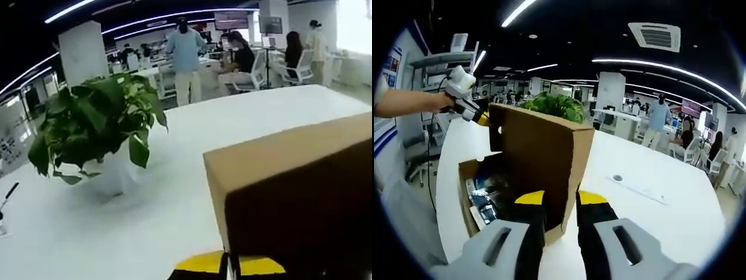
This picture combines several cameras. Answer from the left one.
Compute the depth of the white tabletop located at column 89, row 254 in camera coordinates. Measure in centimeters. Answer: 33.7 centimeters
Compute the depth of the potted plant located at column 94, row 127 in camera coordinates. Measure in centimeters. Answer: 32.6 centimeters
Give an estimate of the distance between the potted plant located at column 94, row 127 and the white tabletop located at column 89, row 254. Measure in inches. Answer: 10.2 inches
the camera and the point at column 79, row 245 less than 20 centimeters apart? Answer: nope
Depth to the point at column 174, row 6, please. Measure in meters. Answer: 5.159 meters
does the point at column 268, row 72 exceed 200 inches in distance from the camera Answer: nope
